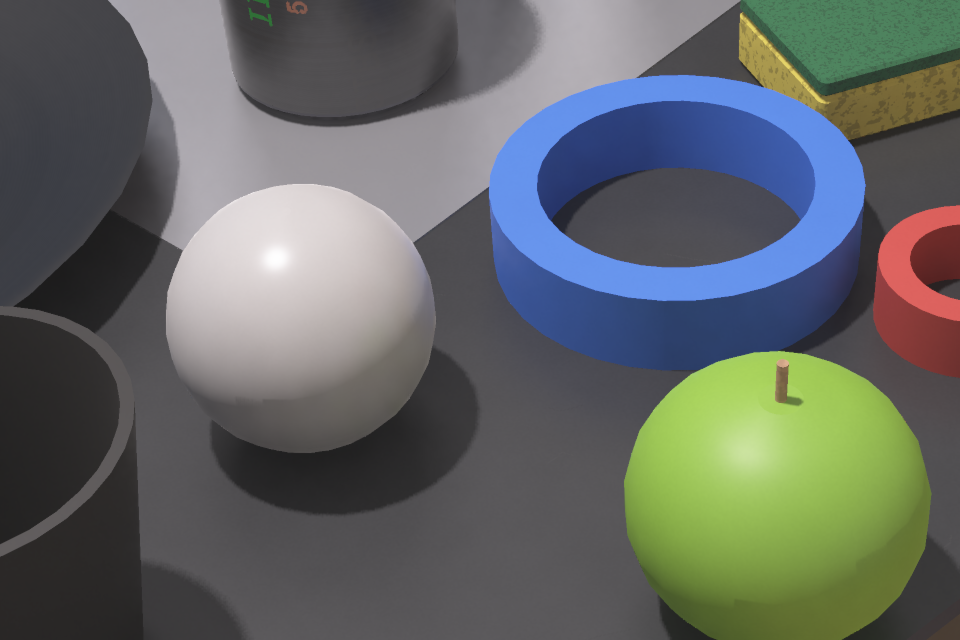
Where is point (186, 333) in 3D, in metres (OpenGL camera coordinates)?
(-0.070, -0.003, -0.448)

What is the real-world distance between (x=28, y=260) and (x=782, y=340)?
0.20 meters

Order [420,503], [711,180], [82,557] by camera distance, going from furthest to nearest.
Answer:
1. [711,180]
2. [420,503]
3. [82,557]

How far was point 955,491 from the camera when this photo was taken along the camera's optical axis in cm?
45.7

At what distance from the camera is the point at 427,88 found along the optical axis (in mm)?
594

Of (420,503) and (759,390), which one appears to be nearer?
(759,390)

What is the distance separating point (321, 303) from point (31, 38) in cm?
22.2

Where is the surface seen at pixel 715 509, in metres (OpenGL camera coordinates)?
(0.048, -0.039, -0.388)

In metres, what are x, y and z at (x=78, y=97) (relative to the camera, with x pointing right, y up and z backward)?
(-0.124, 0.069, -0.582)

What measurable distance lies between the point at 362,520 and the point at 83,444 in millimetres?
75

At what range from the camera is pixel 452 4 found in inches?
23.42

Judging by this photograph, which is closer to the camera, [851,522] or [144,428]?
[851,522]

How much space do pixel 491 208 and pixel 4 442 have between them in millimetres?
152

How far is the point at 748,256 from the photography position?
491 millimetres

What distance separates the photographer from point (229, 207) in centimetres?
45.9

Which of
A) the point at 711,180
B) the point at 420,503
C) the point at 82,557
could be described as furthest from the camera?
the point at 711,180

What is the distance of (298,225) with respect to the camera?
1.459 ft

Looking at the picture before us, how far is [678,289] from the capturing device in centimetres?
48.3

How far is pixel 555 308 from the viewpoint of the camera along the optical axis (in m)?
0.50

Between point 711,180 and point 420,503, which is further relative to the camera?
point 711,180

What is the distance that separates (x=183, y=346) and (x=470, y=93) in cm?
18.0

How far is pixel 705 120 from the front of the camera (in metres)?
0.55

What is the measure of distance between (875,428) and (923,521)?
0.02 m
